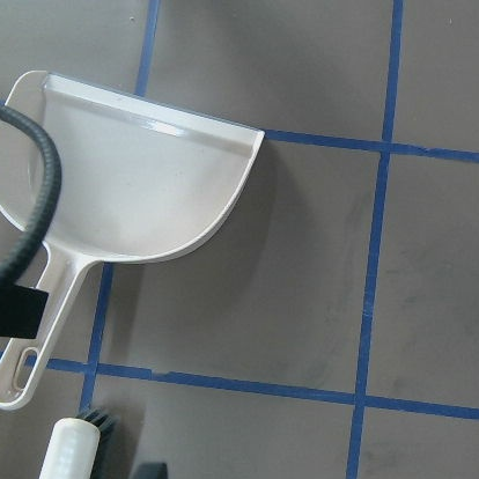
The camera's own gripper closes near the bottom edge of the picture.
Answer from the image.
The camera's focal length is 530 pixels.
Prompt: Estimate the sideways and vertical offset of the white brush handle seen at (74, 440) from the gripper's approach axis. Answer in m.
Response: left: 0.184 metres / down: 0.095 metres

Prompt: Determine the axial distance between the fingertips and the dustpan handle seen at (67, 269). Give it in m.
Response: 0.303 metres

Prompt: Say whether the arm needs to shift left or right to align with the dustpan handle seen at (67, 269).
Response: left

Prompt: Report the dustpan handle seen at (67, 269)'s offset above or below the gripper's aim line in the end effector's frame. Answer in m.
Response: up: 0.038 metres

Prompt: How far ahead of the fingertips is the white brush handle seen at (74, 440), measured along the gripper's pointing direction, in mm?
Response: 258 millimetres

